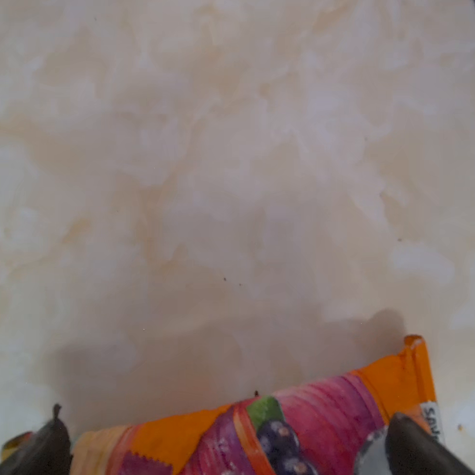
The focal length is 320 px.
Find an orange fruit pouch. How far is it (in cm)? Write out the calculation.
Pixel: (266, 473)
Endpoints: (75, 444), (383, 444)
Apparent size = 383 - 75 = 308 px
True size ≈ 9.1 cm
Distance from the camera = focal length * true size / apparent size = 320 * 9.1 / 308 = 9.5 cm
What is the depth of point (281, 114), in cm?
13.8
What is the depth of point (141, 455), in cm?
9.3
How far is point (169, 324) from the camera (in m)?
0.131
